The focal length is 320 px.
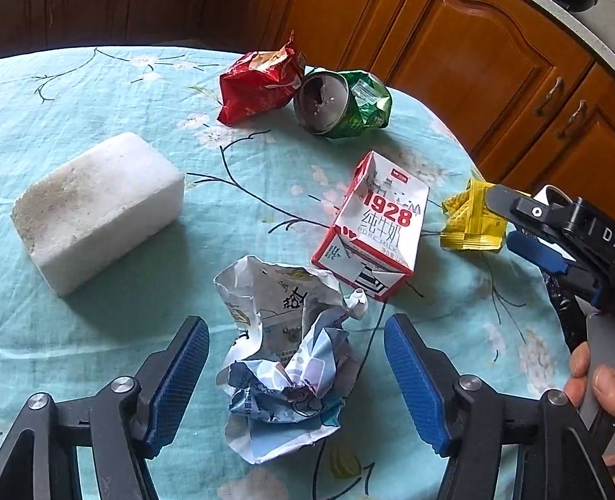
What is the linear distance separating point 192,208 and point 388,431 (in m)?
0.167

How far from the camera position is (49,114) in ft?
0.599

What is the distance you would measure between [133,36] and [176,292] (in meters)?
1.418

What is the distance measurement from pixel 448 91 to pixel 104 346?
2.722 ft

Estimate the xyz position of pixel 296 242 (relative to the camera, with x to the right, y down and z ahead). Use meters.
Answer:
(-0.006, -0.005, 0.194)

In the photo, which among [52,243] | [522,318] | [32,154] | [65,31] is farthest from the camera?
[65,31]

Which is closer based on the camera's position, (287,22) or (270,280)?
(270,280)

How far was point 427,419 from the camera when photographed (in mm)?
75

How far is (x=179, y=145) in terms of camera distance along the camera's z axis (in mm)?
207

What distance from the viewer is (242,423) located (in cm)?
11.9

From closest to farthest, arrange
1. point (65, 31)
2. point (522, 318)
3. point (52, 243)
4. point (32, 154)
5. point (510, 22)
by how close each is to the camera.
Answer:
point (52, 243), point (32, 154), point (522, 318), point (510, 22), point (65, 31)

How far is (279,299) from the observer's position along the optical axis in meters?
0.134

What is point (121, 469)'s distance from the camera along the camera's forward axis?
47 millimetres

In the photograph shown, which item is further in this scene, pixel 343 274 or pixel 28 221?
pixel 343 274

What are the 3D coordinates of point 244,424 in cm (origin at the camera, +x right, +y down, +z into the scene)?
(-2.6, 7.3, 11.9)

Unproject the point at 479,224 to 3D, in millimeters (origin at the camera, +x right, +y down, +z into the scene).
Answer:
(127, -17, 212)

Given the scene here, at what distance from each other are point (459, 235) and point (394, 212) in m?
0.068

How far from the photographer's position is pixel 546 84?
19.13 inches

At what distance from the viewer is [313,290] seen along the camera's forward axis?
0.447ft

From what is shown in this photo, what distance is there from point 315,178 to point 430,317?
12.6 centimetres

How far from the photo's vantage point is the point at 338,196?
0.751ft

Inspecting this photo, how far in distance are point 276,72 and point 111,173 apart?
136 millimetres

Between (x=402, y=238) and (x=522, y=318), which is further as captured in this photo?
(x=522, y=318)
